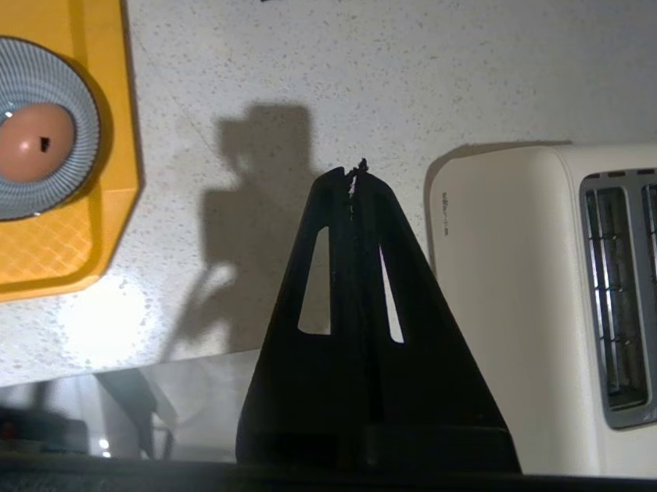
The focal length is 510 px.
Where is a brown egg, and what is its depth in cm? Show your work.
Location: (35, 135)
Edge pixels: (32, 104), (32, 181)
Size in the image = 181 - 104 = 77 px
Real size ≈ 5.1 cm
Depth = focal length × real size / size in the image = 510 × 5.1 / 77 = 33.8 cm
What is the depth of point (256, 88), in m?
0.413
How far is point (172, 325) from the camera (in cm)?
38.7
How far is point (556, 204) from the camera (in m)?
0.291
